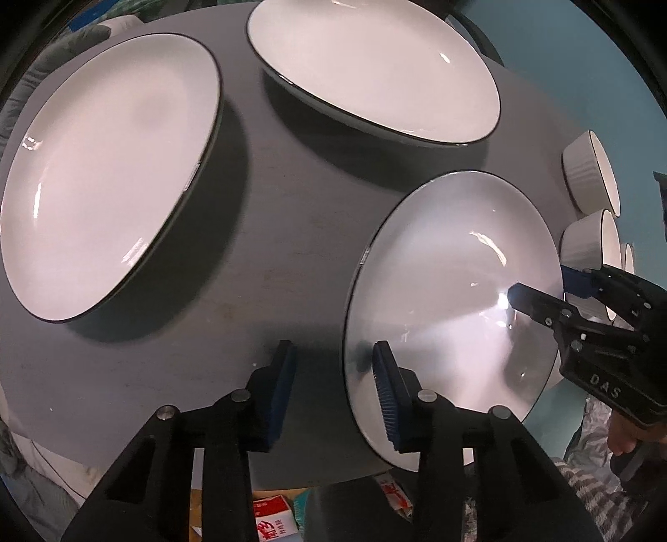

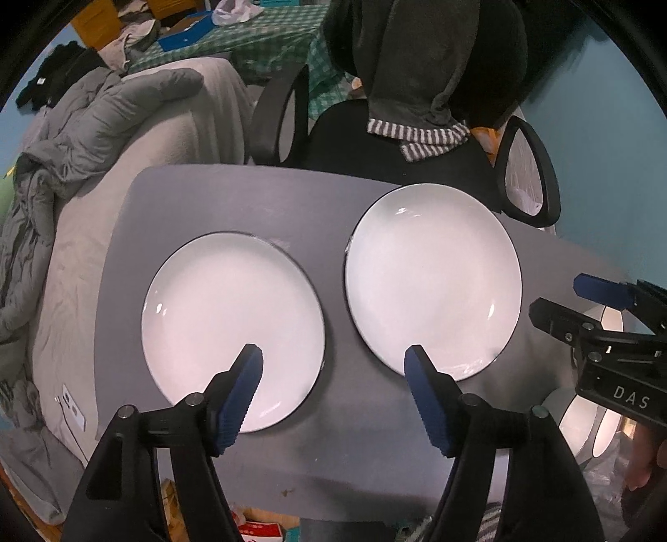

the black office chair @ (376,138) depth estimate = 50.8cm.
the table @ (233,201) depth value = 24.4cm.
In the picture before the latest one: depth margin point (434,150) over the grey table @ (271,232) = 2.1cm.
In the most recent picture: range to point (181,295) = 21.0cm.
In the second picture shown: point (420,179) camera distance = 50.0cm.
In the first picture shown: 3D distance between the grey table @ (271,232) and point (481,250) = 12.6cm.
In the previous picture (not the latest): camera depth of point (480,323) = 14.0cm.
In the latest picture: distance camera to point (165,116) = 52.5cm.
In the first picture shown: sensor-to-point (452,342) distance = 13.6cm.
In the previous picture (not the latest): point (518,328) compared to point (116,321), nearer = Point (116,321).
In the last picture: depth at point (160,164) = 53.7cm.
